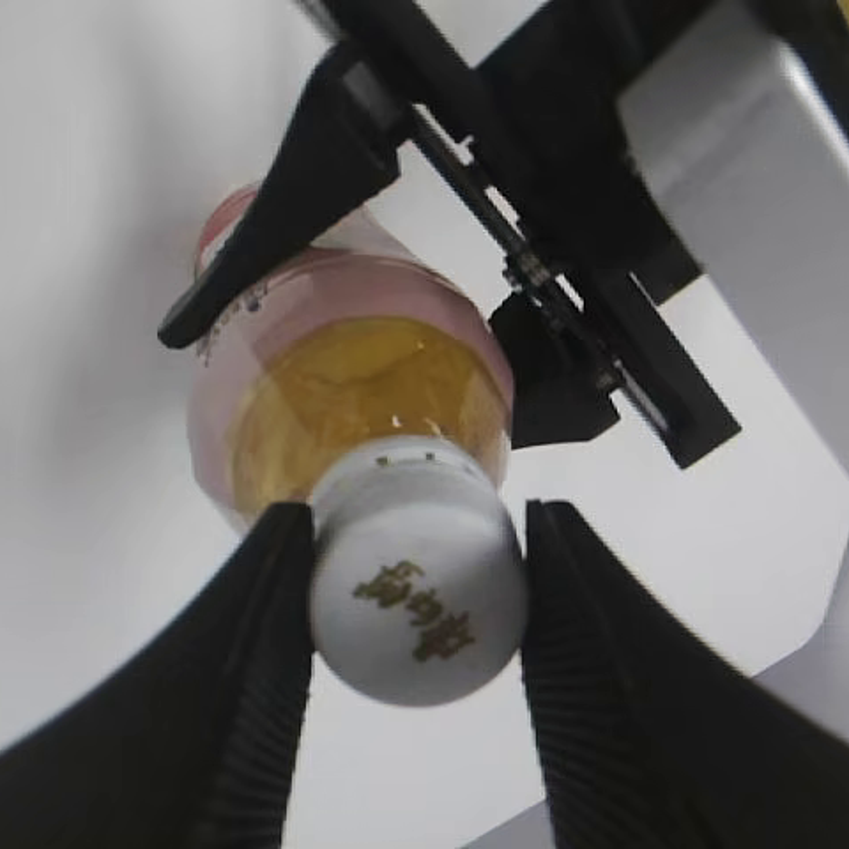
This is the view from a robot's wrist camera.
Question: my fingertips and the cap seen at [420, 591]: how far apart?
Answer: 11 mm.

Question: Lateral offset, tool tip to the bottle seen at [400, 485]?
Answer: 3 mm left.

Question: For the hand to aim right at the bottle seen at [400, 485], up or down according to its camera?
(A) down
(B) up
Answer: (B) up

